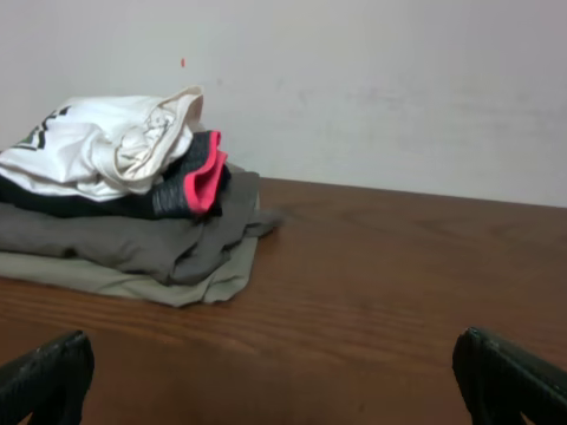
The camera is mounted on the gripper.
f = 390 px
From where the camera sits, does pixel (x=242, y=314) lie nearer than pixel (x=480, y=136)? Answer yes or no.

yes

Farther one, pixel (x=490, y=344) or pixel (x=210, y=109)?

pixel (x=210, y=109)

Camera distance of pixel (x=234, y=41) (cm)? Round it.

The camera is 54 cm from pixel (x=234, y=41).

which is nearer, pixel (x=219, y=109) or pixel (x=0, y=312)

It's pixel (x=0, y=312).

